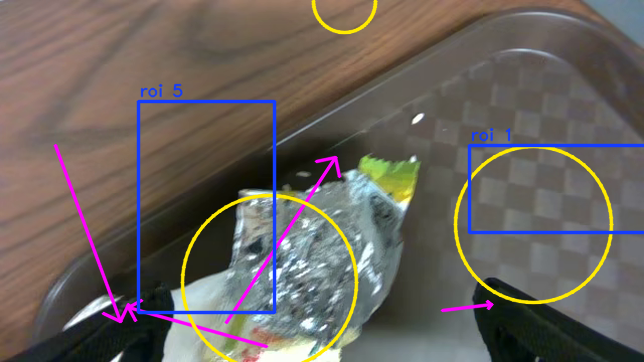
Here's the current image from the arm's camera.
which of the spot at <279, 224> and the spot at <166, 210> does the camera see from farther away The spot at <166, 210>
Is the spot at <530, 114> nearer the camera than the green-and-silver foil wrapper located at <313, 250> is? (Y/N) N
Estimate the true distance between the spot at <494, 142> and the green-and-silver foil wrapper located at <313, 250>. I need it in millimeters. Around 107 mm
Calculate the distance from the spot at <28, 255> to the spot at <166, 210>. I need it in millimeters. Around 72 mm
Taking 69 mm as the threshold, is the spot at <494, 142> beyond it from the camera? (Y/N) Y
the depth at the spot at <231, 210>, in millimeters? Around 156 mm
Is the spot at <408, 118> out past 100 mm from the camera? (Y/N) Y
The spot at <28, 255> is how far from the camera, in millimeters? Around 159 mm
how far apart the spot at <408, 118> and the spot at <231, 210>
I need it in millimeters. Around 97 mm
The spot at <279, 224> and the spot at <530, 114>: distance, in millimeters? Around 134 mm
